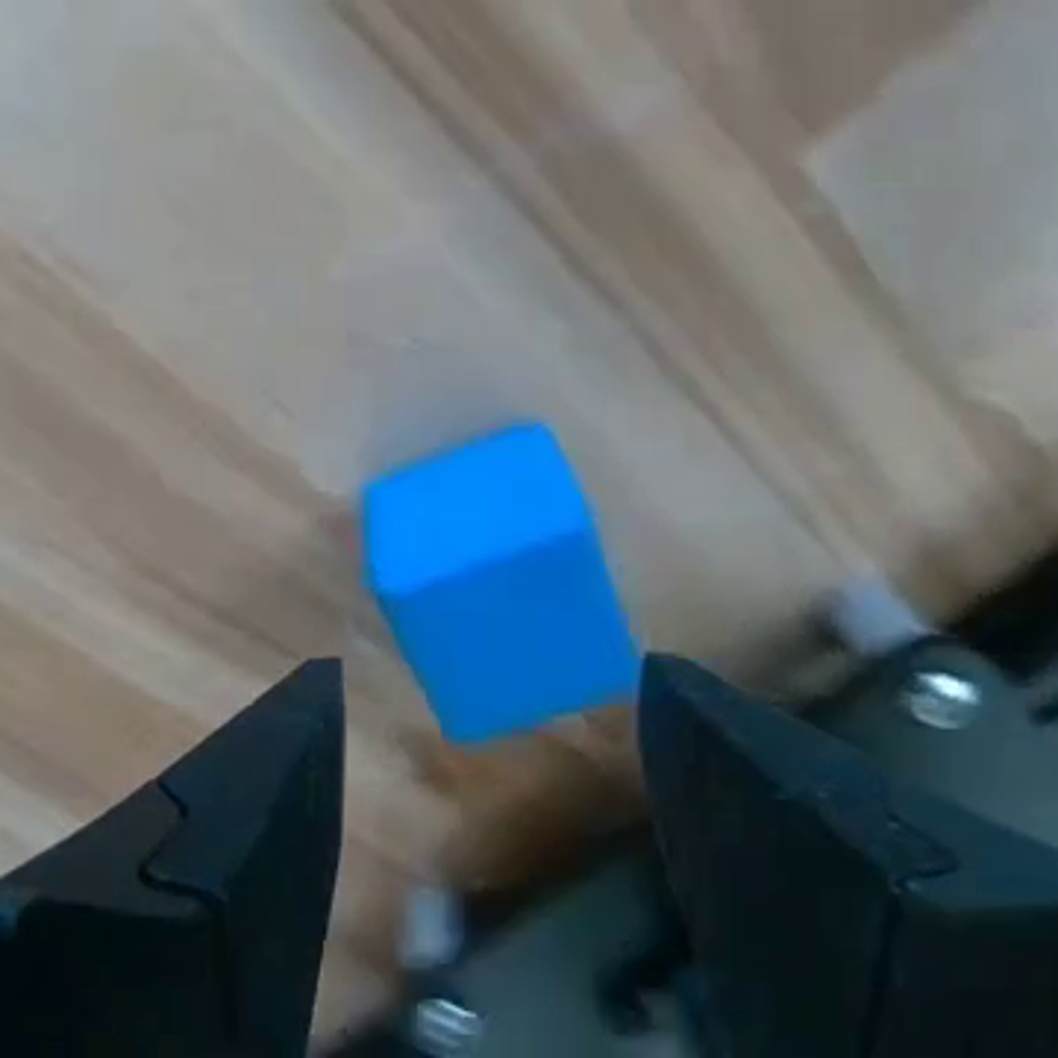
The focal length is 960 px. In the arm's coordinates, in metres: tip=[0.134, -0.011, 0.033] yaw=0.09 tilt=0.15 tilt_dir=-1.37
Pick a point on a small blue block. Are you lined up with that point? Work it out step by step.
Small blue block: pixel (489, 574)
Spot straight below the gripper: (486, 596)
Gap right in the picture ≈ 0.000 m
Gap up in the picture ≈ 0.003 m
Picture right, in the arm's axes = (cos(yaw), sin(yaw)) = (cos(0.09), sin(0.09)) = (0.996, 0.090)
Picture up, in the arm's axes = (-sin(yaw), cos(yaw)) = (-0.090, 0.996)
Move = gap right × picture right + gap up × picture up = 0.000 × (0.996, 0.090) + 0.003 × (-0.090, 0.996) = (0.000, 0.003) m
New position = tip + move = (0.134, -0.011) + (0.000, 0.003) = (0.134, -0.008) m
Length of the move = √(0.000² + 0.003²) = 0.003 m
Lined up (within 0.02 m)? 0.003 < 0.02, so yes
